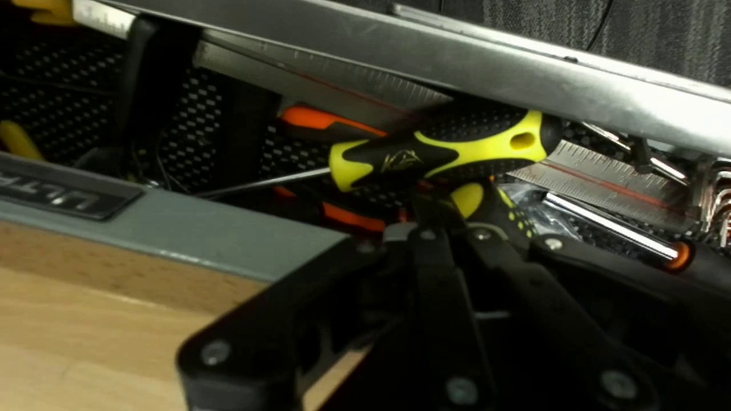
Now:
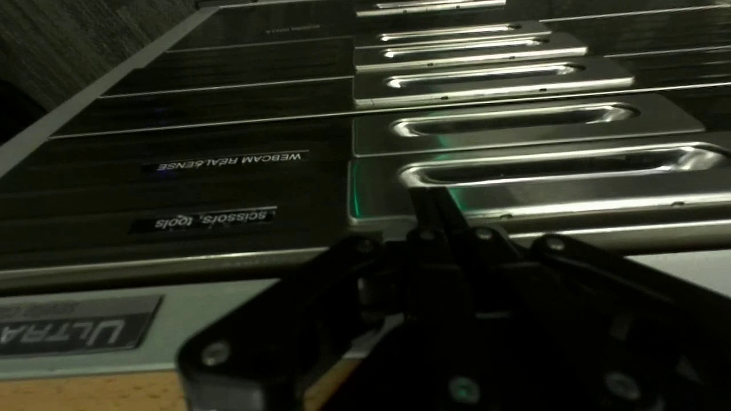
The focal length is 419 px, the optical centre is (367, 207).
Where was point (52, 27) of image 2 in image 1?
out of view
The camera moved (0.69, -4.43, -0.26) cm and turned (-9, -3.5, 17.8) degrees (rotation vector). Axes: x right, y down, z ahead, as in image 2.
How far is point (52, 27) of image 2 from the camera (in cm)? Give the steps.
Match in image 1: out of view, so can't triangulate
Estimated depth ~ 92.6 cm
